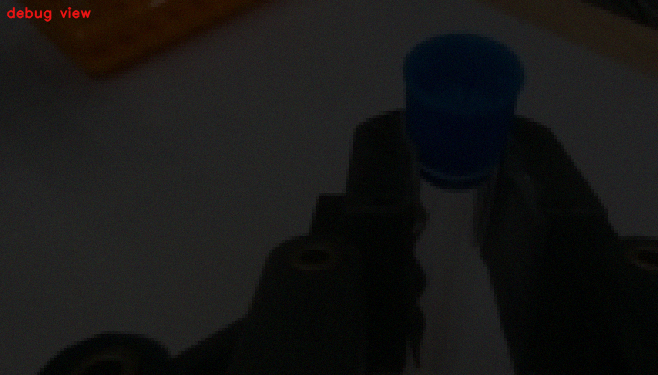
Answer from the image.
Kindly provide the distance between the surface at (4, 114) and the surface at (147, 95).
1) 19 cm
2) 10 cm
2) 10 cm
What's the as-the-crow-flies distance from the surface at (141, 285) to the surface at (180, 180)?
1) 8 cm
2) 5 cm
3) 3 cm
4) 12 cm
1) 8 cm
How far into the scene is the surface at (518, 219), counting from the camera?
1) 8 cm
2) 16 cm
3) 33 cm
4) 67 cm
1) 8 cm
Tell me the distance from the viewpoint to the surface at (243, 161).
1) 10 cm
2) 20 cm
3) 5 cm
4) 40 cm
4) 40 cm
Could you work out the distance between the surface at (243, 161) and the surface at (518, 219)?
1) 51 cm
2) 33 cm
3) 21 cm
2) 33 cm
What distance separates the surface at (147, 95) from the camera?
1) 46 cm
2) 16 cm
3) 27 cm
1) 46 cm
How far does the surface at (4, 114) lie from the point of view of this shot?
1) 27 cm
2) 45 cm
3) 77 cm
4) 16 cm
2) 45 cm
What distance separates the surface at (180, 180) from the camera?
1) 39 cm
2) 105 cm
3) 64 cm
1) 39 cm
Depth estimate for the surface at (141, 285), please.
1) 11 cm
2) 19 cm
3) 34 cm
3) 34 cm
